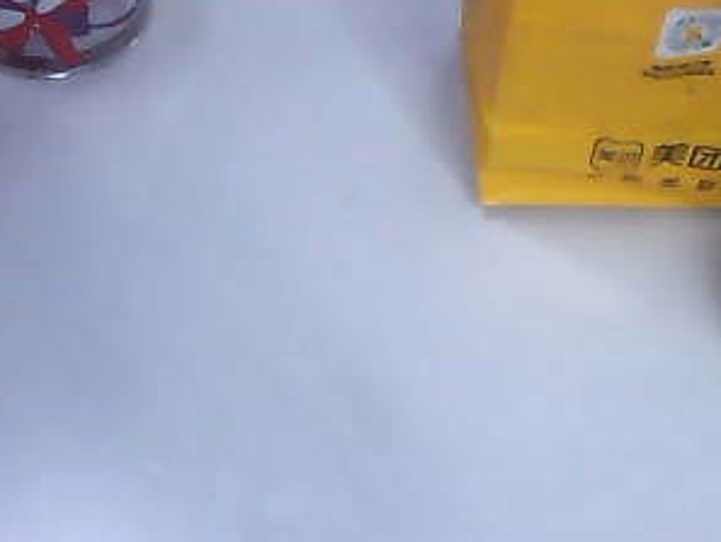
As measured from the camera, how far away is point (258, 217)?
39.4 centimetres

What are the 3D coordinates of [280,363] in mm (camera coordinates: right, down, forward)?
(-26, 30, 363)

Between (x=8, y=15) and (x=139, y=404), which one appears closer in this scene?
(x=139, y=404)

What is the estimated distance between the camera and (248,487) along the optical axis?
0.341 meters

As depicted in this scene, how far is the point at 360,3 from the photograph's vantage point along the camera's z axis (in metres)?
0.450

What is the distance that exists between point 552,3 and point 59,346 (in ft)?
0.626

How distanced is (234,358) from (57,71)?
140 millimetres

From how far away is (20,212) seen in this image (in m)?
0.395

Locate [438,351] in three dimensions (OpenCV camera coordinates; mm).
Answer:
(26, 27, 365)

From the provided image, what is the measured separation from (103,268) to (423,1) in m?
0.172

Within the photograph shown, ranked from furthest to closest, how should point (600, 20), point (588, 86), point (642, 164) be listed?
point (642, 164) > point (588, 86) > point (600, 20)

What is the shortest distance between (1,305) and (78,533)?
0.281 feet

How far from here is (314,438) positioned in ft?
1.145

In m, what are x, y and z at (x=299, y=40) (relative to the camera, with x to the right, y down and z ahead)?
(-0.024, -0.091, 0.439)

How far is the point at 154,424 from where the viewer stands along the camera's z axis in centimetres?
35.2

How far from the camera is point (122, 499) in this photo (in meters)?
0.339

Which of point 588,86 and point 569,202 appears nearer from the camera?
point 588,86

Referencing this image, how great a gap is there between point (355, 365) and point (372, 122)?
0.338 ft

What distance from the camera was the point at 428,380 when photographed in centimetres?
36.0

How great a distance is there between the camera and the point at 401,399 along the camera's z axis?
356 mm

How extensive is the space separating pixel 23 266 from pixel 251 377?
0.089m

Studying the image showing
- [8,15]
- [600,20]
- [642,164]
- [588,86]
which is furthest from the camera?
[8,15]

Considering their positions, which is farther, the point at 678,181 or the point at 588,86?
the point at 678,181
